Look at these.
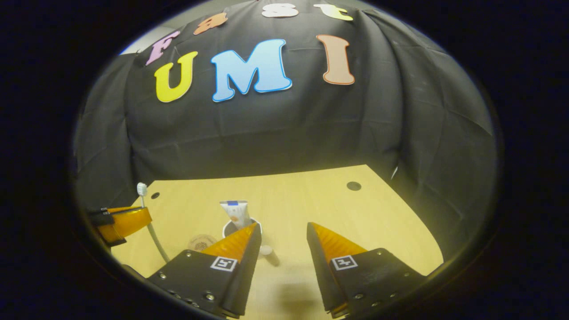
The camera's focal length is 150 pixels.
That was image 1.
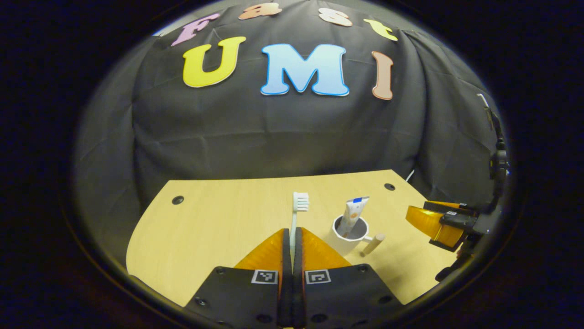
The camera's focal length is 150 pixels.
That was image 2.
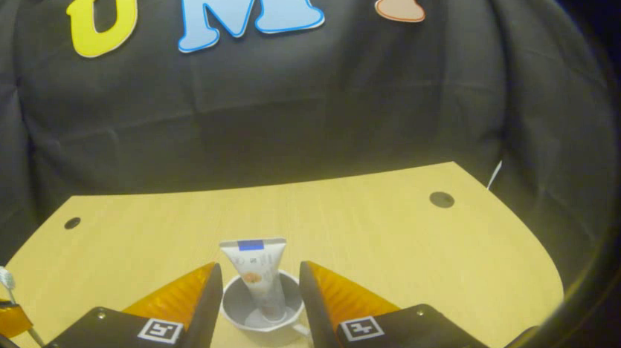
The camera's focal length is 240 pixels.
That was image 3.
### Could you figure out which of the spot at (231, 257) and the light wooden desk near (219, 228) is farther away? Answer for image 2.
the light wooden desk near (219, 228)

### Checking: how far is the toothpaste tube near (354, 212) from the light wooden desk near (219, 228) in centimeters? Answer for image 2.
around 36.8 cm

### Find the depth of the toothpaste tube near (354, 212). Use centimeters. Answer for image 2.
around 25.9 cm

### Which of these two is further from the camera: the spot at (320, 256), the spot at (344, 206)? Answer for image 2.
the spot at (344, 206)

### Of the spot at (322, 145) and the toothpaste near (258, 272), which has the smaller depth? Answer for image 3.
the toothpaste near (258, 272)

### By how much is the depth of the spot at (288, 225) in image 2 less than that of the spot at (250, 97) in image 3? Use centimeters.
10.2 cm

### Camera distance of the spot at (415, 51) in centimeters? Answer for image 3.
around 49.2 cm

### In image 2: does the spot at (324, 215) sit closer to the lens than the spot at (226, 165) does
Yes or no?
yes

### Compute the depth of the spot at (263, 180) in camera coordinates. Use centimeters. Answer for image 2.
around 61.6 cm

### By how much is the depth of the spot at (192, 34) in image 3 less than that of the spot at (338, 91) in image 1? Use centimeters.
10.0 cm

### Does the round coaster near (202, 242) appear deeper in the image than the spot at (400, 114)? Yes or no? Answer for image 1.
no

